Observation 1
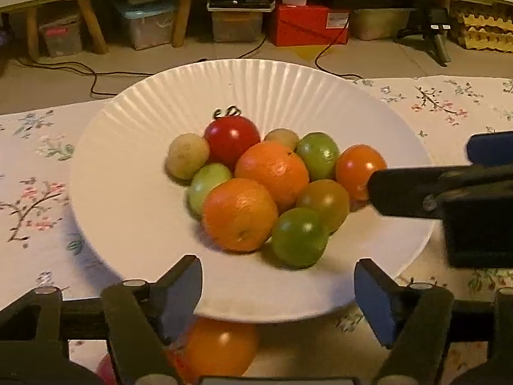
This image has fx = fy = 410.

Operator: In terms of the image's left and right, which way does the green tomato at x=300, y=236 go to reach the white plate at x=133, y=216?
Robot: left
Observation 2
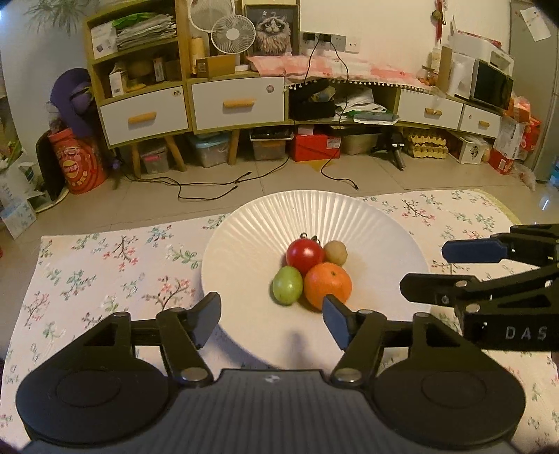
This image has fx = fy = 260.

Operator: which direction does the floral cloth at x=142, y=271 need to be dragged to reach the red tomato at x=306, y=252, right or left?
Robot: right
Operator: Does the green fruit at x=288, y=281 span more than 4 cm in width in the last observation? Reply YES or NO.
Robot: NO
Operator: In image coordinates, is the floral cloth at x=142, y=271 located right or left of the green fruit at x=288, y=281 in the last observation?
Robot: left
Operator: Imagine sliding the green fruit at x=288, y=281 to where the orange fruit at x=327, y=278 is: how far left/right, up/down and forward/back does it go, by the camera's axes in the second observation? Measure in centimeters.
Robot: right 3.2 cm; up 0.4 cm; back 0.9 cm
